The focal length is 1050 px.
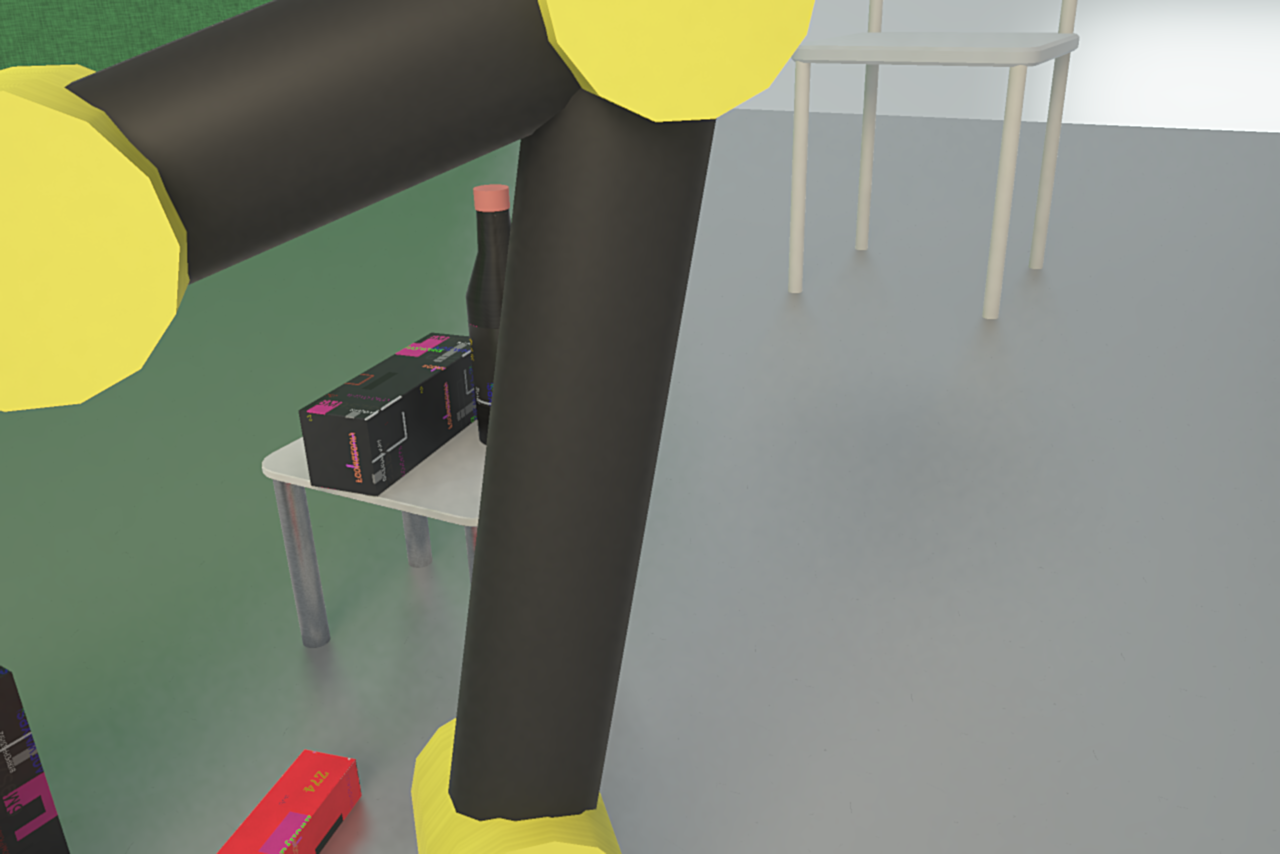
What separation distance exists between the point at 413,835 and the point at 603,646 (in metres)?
0.372

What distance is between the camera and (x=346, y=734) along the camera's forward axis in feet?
2.922

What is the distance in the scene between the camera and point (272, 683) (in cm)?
95.8

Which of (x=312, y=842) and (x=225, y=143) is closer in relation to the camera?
(x=225, y=143)

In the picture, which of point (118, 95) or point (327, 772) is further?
point (327, 772)

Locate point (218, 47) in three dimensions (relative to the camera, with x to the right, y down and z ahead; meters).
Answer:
(-0.150, -0.135, 0.372)

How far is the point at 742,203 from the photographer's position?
2.863 meters

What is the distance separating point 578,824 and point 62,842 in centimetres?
46.1

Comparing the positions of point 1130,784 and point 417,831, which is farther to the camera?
point 1130,784

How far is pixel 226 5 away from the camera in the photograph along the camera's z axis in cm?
365.8

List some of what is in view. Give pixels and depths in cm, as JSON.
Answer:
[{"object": "box", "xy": [390, 416], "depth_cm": 87.7}]

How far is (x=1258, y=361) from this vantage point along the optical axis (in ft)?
5.421

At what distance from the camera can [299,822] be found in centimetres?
74.8

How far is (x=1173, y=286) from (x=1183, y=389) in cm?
58.2

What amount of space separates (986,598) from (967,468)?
0.305 metres

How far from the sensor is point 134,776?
2.788 feet

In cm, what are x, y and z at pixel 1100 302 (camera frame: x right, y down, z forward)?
(86.1, -23.3, 195.7)

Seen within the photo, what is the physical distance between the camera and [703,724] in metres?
0.891
